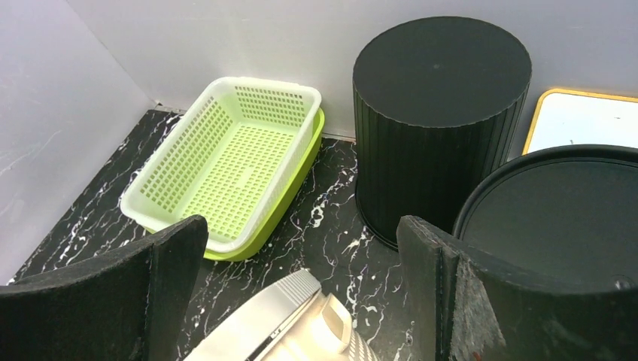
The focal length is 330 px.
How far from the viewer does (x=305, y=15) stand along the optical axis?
0.511 meters

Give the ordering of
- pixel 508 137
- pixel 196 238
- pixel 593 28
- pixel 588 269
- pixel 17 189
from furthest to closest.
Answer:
pixel 17 189 > pixel 593 28 > pixel 508 137 > pixel 588 269 > pixel 196 238

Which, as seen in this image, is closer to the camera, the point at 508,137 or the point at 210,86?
the point at 508,137

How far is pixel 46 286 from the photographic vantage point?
0.210 ft

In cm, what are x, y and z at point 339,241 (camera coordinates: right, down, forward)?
(3.4, 9.9, 55.7)

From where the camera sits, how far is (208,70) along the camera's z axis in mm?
703

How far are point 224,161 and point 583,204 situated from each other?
0.605 m

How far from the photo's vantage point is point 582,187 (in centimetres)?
26.8

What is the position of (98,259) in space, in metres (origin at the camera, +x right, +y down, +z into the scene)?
(-0.061, 0.021, 0.090)

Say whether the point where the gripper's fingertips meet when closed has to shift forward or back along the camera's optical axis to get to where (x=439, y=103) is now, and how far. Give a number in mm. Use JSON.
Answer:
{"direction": "forward", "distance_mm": 172}

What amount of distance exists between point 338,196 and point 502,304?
537mm

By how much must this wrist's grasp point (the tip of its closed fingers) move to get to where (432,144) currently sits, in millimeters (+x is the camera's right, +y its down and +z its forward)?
(120, -56, 174)

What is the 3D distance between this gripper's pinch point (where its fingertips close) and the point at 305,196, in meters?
0.471

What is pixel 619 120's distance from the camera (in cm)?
42.9

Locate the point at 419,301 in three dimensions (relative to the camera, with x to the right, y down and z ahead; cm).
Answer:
(3.7, 4.3, 12.0)

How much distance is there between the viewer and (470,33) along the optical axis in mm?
366

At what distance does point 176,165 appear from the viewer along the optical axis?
0.635 m

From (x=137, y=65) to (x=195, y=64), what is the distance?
190mm

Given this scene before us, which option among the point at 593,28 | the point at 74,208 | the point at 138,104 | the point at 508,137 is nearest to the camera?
the point at 508,137

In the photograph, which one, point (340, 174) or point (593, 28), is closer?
point (593, 28)

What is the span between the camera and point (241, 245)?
0.477 meters

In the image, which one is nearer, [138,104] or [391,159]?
[391,159]

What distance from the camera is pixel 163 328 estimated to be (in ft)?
0.344

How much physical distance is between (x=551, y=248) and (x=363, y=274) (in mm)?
304

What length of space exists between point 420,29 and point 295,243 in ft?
1.245

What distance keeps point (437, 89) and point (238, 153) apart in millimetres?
472

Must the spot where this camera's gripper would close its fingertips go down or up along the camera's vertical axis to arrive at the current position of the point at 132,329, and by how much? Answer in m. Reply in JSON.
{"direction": "down", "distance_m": 0.022}
